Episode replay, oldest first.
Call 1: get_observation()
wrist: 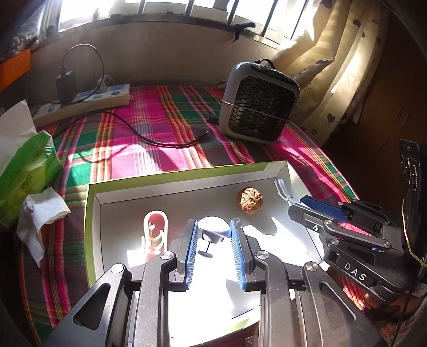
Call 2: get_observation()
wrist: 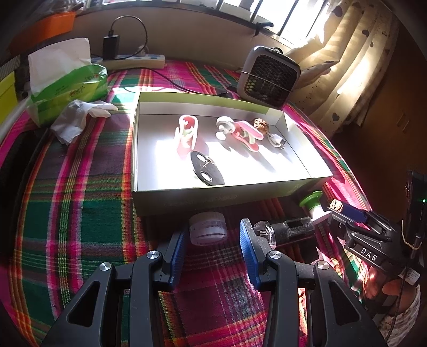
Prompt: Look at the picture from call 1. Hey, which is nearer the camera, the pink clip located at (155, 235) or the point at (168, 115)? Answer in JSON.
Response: {"answer": "pink clip located at (155, 235)"}

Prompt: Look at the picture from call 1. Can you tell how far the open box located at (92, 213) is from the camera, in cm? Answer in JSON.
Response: {"answer_cm": 11.8}

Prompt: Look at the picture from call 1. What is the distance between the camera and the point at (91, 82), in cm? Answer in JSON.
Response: {"answer_cm": 30.9}

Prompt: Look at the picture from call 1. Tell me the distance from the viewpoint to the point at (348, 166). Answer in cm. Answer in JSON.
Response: {"answer_cm": 72.1}

